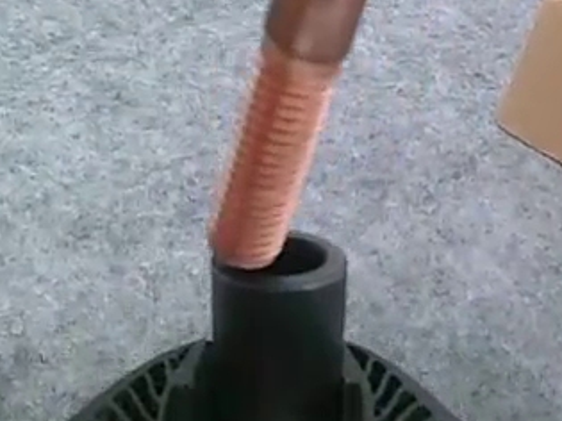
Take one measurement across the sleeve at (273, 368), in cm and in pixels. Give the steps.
Physical size: about 2.0 cm
Edge pixels: (208, 365), (344, 373)
Size in pixels = sqrt((344 - 208)^2 + (373 - 365)^2) = 136 px
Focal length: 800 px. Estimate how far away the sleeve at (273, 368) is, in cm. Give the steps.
Distance from the camera = focal length * physical size / size in pixels = 800 * 2.0 / 136 = 11.8 cm
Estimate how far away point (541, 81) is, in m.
0.300
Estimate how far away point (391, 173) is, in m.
0.303
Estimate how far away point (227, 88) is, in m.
0.322
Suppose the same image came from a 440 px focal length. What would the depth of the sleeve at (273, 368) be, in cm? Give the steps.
Distance from the camera = focal length * physical size / size in pixels = 440 * 2.0 / 136 = 6.5 cm
